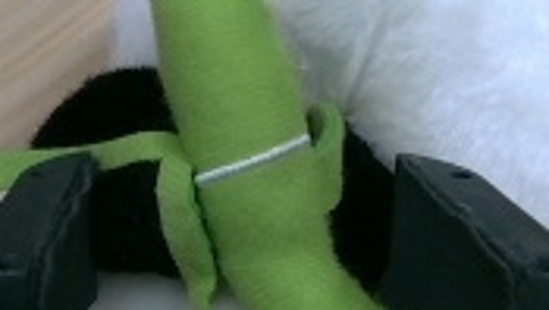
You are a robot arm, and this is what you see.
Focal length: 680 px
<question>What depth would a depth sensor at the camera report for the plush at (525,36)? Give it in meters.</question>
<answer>Around 0.135 m.</answer>
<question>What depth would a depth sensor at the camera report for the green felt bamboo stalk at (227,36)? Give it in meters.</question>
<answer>Around 0.092 m.</answer>
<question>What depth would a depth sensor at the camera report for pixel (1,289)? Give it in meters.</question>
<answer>Around 0.069 m.</answer>
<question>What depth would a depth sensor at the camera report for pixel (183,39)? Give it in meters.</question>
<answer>Around 0.092 m.</answer>
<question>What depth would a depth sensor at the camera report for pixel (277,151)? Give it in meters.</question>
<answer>Around 0.092 m.</answer>
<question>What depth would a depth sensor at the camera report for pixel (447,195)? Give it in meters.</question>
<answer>Around 0.093 m.</answer>
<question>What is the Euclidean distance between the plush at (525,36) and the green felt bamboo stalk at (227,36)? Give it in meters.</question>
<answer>0.069 m</answer>
